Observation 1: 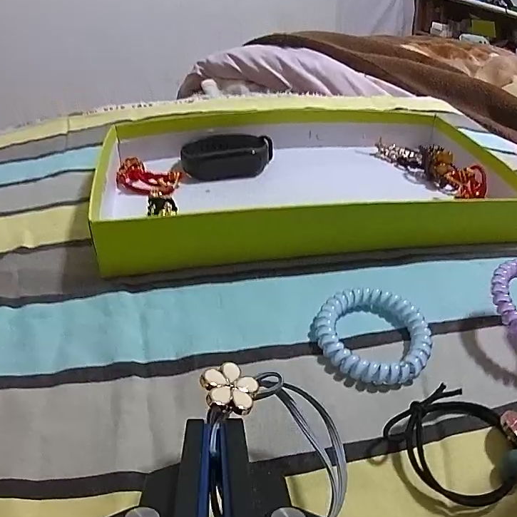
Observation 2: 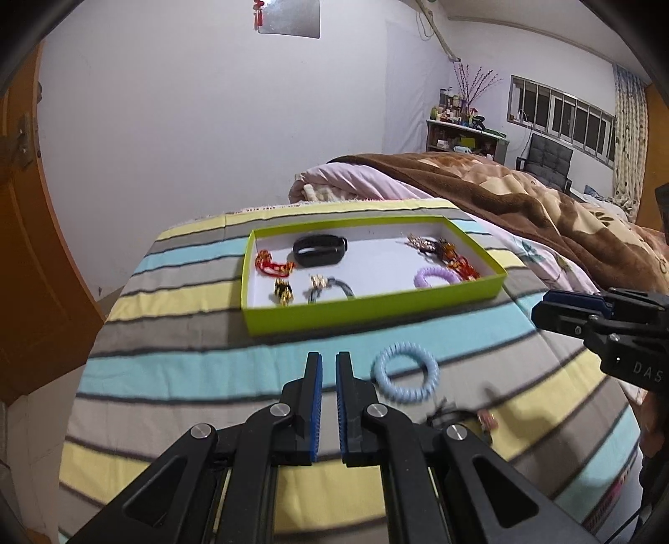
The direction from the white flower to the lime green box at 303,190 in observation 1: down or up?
up
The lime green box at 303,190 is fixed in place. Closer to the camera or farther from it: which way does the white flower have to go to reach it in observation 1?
farther
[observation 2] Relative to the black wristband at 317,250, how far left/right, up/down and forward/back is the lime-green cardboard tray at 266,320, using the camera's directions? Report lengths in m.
0.038 metres to the left, 0.072 metres down, 0.086 metres back
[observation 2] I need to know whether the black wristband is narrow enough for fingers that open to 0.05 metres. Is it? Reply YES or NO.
NO
